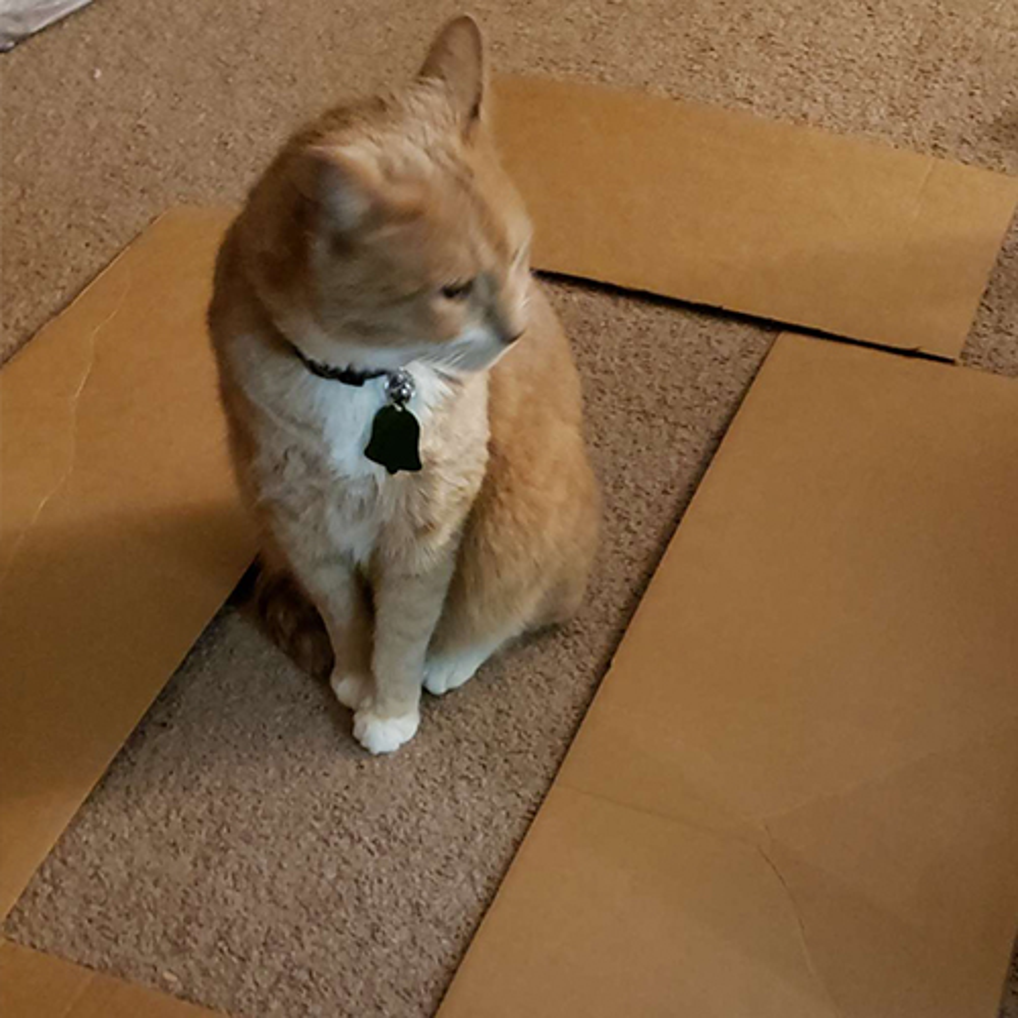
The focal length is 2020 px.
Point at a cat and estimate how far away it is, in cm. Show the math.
Location: (398, 359)
Edge pixels: (379, 96), (410, 738)
Apparent span = √((410 - 379)² + (738 - 96)²) = 643 px
True span ≈ 32.6 cm
Distance = focal length × true span / apparent span = 2020 × 32.6 / 643 = 102.4 cm
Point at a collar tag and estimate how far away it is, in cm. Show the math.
Location: (396, 428)
Edge pixels: (393, 473), (398, 371)
Apparent span = √((398 - 393)² + (473 - 371)²) = 102 px
True span ≈ 5.1 cm
Distance = focal length × true span / apparent span = 2020 × 5.1 / 102 = 101.0 cm
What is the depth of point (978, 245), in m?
1.47
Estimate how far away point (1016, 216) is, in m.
1.50
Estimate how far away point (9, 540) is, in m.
1.30
